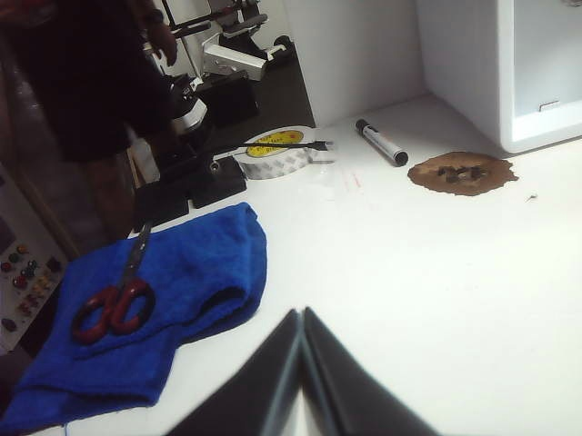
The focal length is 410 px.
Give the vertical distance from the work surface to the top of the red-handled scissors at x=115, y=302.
0.031 meters

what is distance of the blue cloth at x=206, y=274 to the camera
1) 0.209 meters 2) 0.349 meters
2

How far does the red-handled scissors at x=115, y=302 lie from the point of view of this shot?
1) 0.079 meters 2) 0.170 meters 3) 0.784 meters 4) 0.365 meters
4

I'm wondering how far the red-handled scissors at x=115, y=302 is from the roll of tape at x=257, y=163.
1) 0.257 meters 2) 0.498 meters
1

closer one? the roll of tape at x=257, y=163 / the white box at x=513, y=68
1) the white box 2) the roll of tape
1

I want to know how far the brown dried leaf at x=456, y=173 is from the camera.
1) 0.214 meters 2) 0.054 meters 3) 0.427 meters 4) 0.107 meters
3

